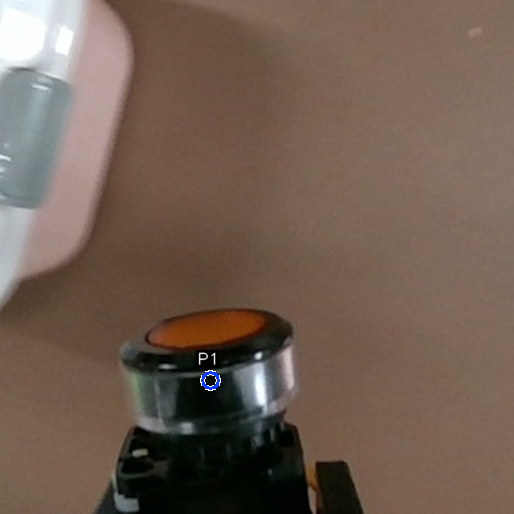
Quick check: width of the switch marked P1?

In reality, the switch marked P1 is 3.3 centimetres wide.

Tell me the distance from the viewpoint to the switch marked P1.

Looking through the camera, the switch marked P1 is about 12.7 centimetres away.

